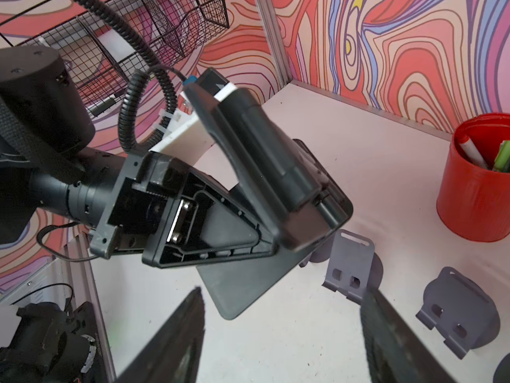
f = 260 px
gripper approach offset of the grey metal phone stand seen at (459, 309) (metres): 0.139
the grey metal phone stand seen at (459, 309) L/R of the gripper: right
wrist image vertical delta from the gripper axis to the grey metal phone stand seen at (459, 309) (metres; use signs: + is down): 0.207
